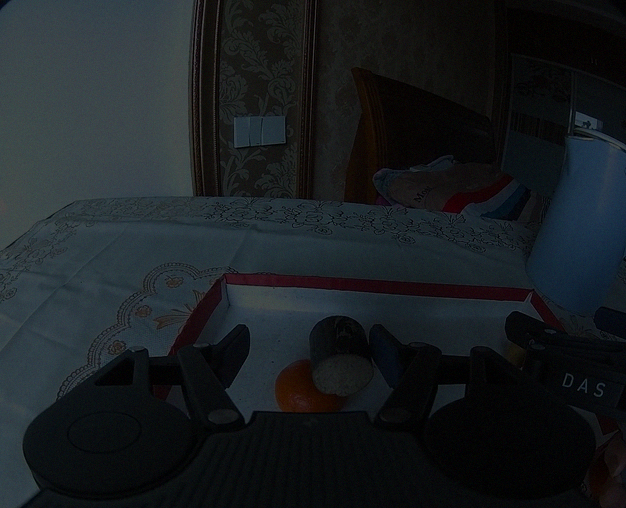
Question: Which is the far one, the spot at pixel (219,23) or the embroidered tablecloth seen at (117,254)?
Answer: The spot at pixel (219,23), it's more distant.

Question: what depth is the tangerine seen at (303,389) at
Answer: Close to 15.6 centimeters.

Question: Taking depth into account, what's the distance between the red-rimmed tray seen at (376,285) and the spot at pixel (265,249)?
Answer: Straight line: 16.2 centimeters.

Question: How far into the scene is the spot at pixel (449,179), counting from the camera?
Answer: It's about 112.9 centimeters away.

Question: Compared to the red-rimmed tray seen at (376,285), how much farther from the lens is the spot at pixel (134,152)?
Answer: 38.9 centimeters farther.

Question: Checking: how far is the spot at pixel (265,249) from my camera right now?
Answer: Around 36.3 centimeters.

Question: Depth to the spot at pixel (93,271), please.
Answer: 29.5 centimeters from the camera.

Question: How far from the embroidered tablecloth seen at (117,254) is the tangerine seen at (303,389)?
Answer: Estimated: 32.2 centimeters.

